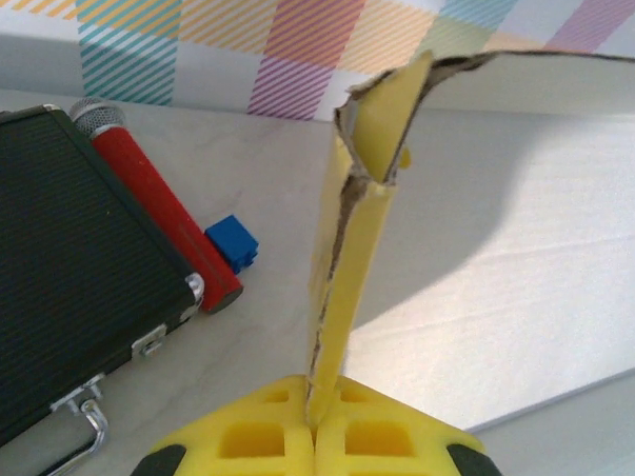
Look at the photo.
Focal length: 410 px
1. Is the red tube at (160,216) farther from the camera than pixel (254,162), or is it the other way around?
Pixel (254,162).
2. From where this photo was taken, how far away is the black case at (56,265)?
26.4 centimetres.
3. What distance is pixel (202,414) from the camera at?
31.1 centimetres.
4. i need the depth for the small blue block at (234,243)
36.3 centimetres.
5. I need to know which of pixel (263,342) and pixel (0,296) is farther from the camera.
Pixel (263,342).
6. Taking 50 centimetres as the threshold, is pixel (125,10) beyond it from the camera?
No.
7. 3 centimetres: is pixel (255,472) farther than that from the camera?
Yes.
8. depth of pixel (104,67)
41.3 centimetres.
